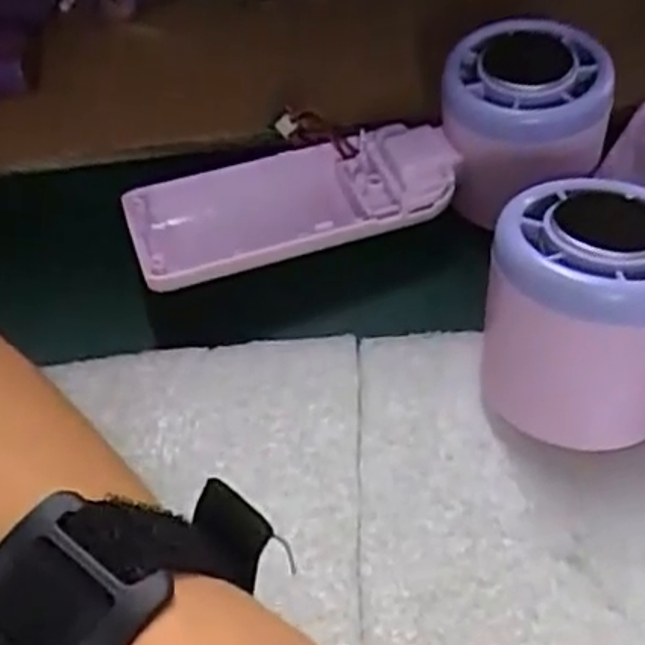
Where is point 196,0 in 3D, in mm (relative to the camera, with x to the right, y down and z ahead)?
(-58, -147, 416)

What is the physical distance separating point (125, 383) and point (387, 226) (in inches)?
3.88

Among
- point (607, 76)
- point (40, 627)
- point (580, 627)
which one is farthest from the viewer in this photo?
point (607, 76)

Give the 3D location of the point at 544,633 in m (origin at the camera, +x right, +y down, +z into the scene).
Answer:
(0.055, 0.077, 0.227)

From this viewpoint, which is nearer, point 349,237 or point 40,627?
point 40,627

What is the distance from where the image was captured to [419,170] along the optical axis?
0.304 meters

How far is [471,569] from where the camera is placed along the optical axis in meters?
0.237

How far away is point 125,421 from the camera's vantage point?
0.887 feet

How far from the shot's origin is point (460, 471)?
255 millimetres

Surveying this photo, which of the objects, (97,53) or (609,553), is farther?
(97,53)

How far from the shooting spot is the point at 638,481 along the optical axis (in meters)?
0.248

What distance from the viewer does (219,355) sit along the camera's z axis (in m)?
0.286

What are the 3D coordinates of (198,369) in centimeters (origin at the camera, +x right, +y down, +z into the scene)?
(-3.8, 1.4, 28.2)

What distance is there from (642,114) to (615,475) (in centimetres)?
16.2

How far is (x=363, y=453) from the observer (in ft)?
0.858

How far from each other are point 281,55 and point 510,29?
0.165m

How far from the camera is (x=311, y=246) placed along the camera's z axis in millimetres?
298

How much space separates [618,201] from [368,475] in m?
0.101

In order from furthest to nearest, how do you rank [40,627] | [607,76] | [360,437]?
1. [607,76]
2. [360,437]
3. [40,627]

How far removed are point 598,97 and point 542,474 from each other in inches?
4.83

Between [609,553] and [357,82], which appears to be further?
[357,82]

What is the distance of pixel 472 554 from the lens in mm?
239
